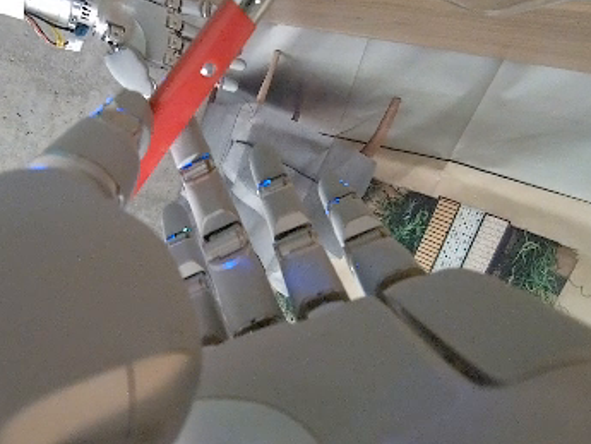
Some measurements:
how far between the surface at 473,199 and the surface at 456,232
[m] Return JSON.
Answer: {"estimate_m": 0.046}
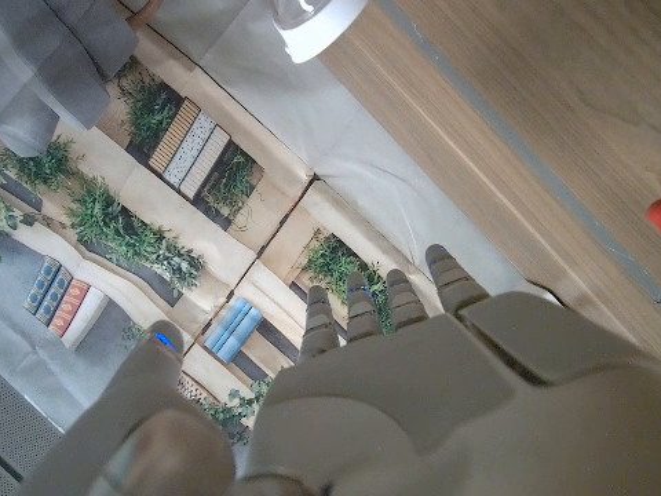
how far between the surface at 613,225 and the surface at 101,181
[m] Return JSON.
Answer: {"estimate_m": 0.659}
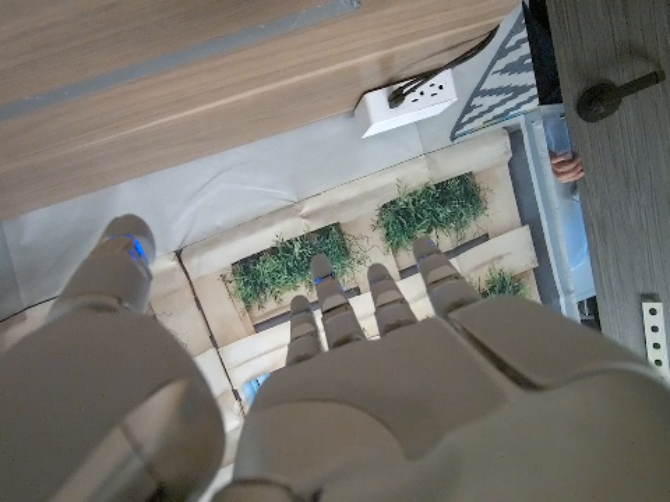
how far between the surface at 397,180 and the surface at 644,244
[m] Return JSON.
Answer: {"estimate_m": 0.735}
